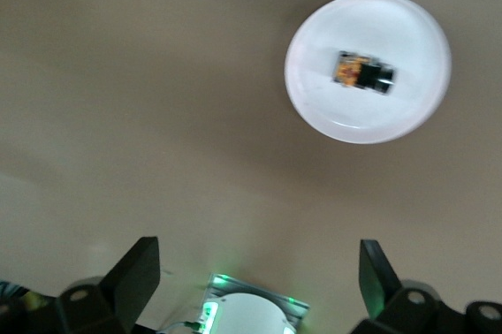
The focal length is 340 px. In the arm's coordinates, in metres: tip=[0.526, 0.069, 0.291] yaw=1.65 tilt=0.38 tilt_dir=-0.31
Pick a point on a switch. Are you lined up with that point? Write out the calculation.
Switch: at (362, 72)
Where the gripper would land: (307, 68)
Offset right in the image ≈ 0.064 m
Offset up in the image ≈ 0.005 m
Image right, in the arm's axes = (cos(yaw), sin(yaw)) = (cos(1.65), sin(1.65)) = (-0.079, 0.997)
Image up, in the arm's axes = (-sin(yaw), cos(yaw)) = (-0.997, -0.079)
Move = offset right × image right + offset up × image up = 0.064 × (-0.079, 0.997) + 0.005 × (-0.997, -0.079) = (-0.010, 0.063) m
New position = tip + move = (0.526, 0.069) + (-0.010, 0.063) = (0.516, 0.132) m
Distance to move = √((-0.010)² + 0.063²) = 0.064 m
Lined up (within 0.02 m)? 0.064 ≥ 0.02, so no
